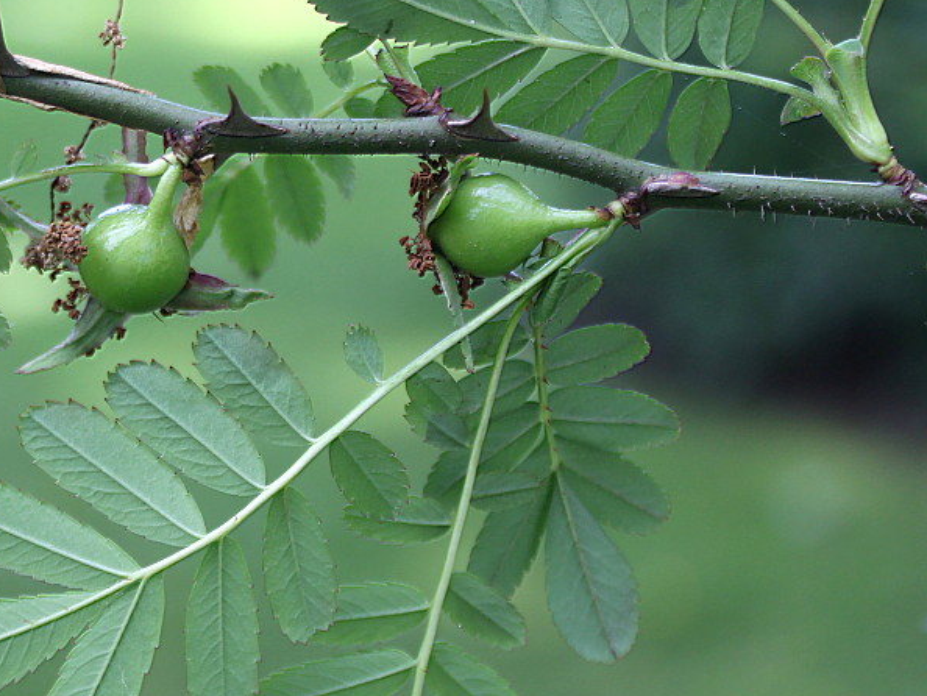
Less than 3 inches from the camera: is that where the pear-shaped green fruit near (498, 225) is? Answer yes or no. no
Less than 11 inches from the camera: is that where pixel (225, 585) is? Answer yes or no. yes
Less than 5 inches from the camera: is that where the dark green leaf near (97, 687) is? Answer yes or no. no
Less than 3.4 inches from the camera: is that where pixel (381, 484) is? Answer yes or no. no
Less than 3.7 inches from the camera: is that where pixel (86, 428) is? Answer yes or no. no
